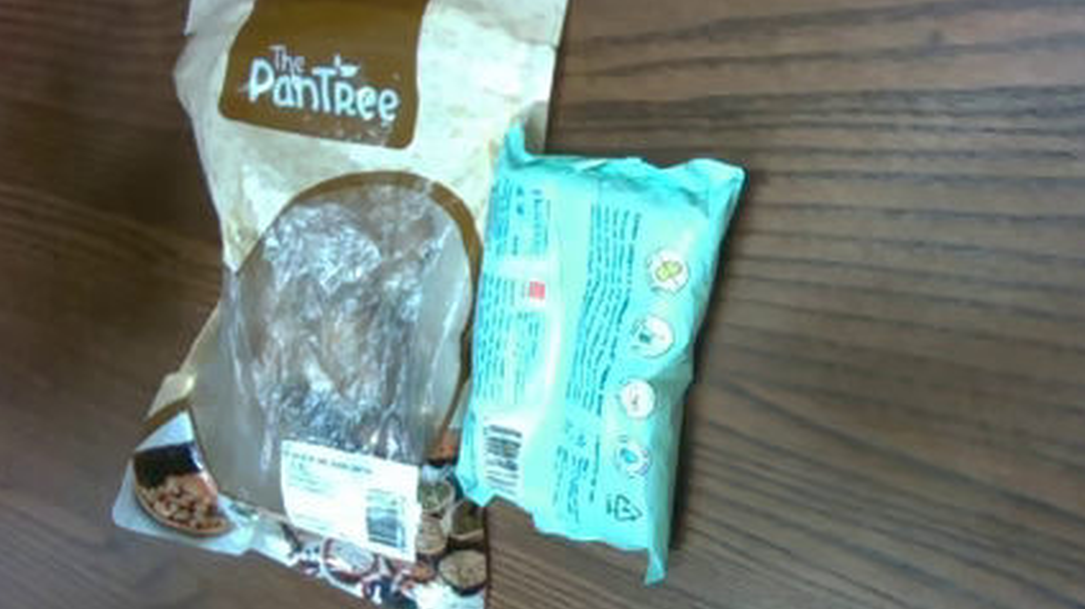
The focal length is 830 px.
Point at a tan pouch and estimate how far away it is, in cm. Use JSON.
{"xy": [349, 269], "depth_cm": 27.9}
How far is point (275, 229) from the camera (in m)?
0.28
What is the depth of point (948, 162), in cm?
21.5
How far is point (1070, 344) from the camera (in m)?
0.21
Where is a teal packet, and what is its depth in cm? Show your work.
Location: (589, 356)
Opposite edges: (547, 532), (624, 159)
Size in the image = √((624 - 547)² + (532 - 159)²) = 381 px
Real size ≈ 12.2 cm
Depth = focal length · real size / size in the image = 830 · 12.2 / 381 = 26.6 cm
